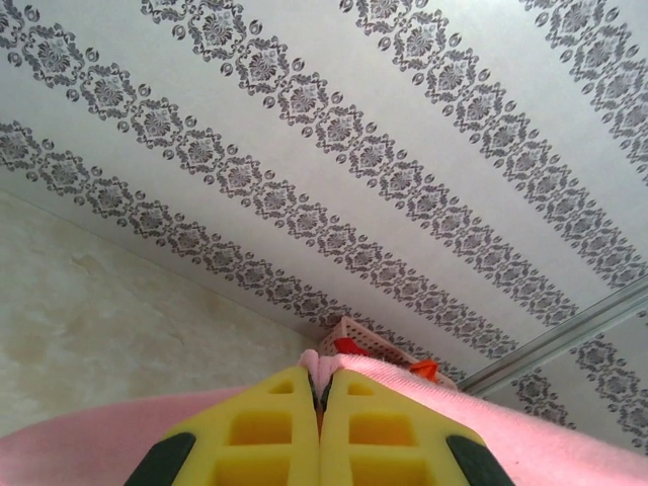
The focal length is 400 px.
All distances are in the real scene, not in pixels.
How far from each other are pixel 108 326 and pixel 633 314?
875 millimetres

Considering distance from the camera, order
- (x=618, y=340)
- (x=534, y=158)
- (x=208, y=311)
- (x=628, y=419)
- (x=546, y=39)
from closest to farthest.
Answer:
(x=546, y=39), (x=534, y=158), (x=208, y=311), (x=628, y=419), (x=618, y=340)

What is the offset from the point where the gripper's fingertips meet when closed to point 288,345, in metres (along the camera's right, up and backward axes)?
(-0.052, -0.140, -0.606)

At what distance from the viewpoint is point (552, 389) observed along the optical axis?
0.775 metres

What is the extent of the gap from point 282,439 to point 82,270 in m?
0.538

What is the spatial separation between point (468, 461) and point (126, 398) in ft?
1.590

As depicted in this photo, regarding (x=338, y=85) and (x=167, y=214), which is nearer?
(x=338, y=85)

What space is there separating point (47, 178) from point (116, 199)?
8.6 cm

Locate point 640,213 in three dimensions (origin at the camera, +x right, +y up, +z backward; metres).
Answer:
(0.519, 0.053, -0.632)

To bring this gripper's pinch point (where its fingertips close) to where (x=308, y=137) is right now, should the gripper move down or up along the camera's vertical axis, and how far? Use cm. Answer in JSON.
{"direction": "up", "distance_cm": 17.3}

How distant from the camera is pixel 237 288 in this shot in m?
0.661

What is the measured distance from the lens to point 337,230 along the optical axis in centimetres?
60.6

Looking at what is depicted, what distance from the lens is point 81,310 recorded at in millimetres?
483

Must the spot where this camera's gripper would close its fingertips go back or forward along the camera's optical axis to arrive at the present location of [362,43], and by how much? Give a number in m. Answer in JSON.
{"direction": "forward", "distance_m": 0.349}

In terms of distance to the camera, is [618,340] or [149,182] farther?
[618,340]

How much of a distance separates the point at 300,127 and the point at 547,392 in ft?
2.318

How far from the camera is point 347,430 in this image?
67mm

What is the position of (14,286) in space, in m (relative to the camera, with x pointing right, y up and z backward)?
(-0.344, -0.045, -0.448)

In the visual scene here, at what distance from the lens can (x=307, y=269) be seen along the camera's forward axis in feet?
2.136

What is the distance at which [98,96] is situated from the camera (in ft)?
1.489

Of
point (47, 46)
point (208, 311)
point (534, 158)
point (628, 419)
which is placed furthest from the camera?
point (628, 419)

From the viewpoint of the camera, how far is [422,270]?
26.58 inches

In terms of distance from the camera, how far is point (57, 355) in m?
0.431

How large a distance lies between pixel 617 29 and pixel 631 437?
0.623 metres

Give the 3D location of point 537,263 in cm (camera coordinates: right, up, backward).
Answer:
(38.1, -3.0, -68.5)

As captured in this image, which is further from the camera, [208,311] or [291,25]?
[208,311]

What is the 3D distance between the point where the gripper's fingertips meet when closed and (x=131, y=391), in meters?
0.448
